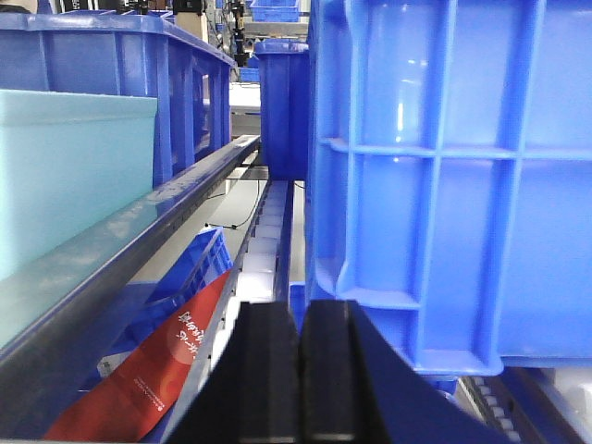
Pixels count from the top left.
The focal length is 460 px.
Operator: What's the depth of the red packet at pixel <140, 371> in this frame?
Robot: About 75 cm.
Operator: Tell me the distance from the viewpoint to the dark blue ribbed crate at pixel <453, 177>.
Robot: Roughly 18 cm.
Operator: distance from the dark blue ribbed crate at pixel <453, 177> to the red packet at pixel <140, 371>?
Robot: roughly 71 cm
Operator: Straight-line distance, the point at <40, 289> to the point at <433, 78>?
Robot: 20 cm or so.
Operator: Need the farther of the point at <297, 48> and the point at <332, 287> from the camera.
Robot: I'd go with the point at <297, 48>.
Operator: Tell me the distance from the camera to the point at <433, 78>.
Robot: It's 17 cm away.
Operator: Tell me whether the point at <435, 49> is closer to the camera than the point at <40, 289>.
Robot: Yep.
